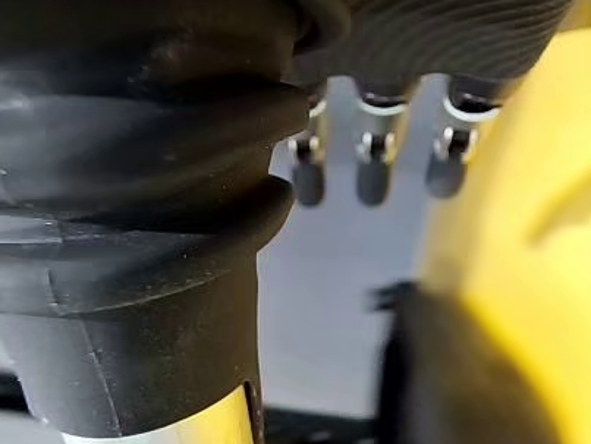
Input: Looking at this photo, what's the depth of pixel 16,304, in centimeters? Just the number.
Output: 5.8
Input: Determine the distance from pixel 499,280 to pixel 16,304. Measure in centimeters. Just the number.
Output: 18.6
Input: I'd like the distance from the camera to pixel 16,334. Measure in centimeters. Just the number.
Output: 6.7
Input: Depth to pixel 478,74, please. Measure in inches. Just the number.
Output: 3.9
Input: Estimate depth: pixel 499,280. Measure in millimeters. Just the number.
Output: 192
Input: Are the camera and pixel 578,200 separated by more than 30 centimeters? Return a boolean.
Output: false
